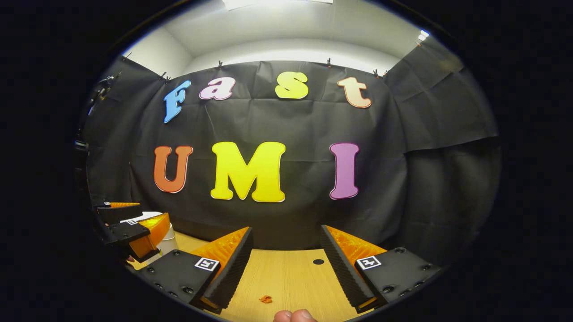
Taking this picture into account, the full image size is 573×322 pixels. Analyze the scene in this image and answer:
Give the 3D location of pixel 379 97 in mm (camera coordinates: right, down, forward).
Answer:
(642, -531, 728)

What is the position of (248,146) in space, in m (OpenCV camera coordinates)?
(-0.177, -0.100, 0.637)

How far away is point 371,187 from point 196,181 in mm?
857

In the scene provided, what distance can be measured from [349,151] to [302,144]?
22.8 cm

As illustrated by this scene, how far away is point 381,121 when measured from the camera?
0.681 metres

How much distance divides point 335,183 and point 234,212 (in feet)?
1.601

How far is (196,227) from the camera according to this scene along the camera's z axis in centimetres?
57.5

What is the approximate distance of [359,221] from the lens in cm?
59.6

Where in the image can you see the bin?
(169, 241)

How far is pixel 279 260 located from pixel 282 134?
2.282 ft

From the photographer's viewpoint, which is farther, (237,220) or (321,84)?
(321,84)

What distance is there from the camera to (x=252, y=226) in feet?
1.972

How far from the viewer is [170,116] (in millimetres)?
614

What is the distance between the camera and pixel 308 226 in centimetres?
61.1

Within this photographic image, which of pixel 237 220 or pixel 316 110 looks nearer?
pixel 237 220

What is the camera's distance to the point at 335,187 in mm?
602

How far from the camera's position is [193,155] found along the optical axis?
60.1cm

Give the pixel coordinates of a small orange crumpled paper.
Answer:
(266,299)
